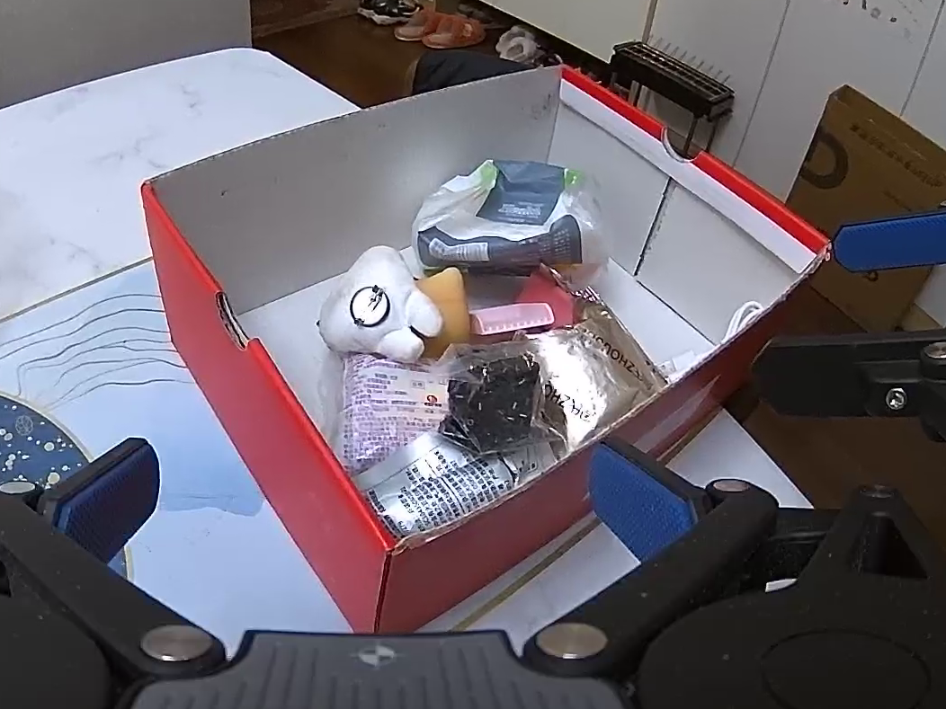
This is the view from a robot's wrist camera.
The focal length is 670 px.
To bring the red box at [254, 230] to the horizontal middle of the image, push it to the right.
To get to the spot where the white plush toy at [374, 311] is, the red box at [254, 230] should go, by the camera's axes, 0.06 meters right, 0.04 meters down and 0.05 meters back.
